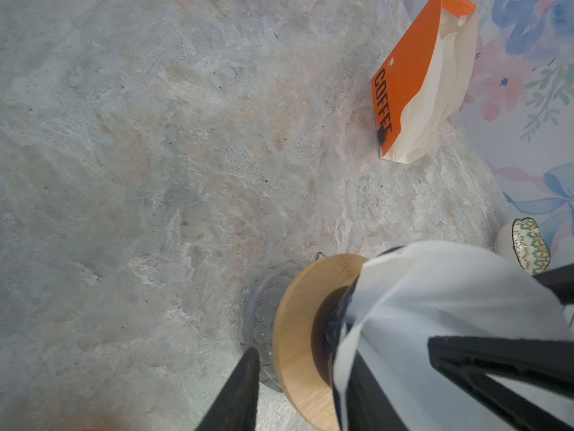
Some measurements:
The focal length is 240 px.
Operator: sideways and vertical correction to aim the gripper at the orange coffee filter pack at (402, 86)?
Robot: 13 cm right; 9 cm up
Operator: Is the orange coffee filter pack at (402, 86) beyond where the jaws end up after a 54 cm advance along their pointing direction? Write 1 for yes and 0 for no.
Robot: 0
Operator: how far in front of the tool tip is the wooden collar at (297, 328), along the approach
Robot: 4 cm
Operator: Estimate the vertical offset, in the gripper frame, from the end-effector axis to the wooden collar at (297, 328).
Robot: 3 cm down
